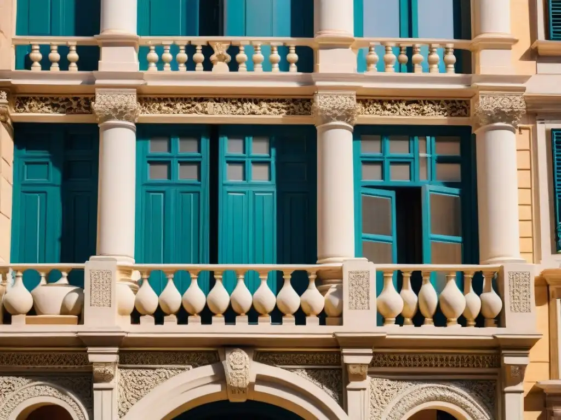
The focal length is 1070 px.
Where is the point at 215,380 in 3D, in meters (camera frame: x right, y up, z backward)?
(-0.88, -2.32, -14.54)

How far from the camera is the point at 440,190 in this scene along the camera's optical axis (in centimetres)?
1575

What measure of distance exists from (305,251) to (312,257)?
0.12m

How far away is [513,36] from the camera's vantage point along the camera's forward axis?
15797mm

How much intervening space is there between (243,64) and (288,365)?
4.42 m

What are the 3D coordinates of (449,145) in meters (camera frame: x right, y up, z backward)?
(2.51, 0.96, -15.95)

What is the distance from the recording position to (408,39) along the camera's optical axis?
15891 millimetres

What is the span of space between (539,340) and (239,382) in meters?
4.37

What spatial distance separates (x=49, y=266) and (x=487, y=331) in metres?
5.98

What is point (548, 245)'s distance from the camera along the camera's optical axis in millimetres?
15570

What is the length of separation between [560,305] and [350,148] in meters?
3.74

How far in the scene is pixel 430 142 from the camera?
15914 mm

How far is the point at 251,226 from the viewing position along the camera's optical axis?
15.5 metres

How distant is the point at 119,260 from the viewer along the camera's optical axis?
14.9 metres

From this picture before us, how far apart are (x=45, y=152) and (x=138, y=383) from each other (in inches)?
147

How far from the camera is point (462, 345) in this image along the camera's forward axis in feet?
47.9

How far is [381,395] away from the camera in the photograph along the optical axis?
48.1 ft

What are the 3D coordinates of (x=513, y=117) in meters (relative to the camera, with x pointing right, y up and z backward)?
(3.36, 1.33, -15.48)
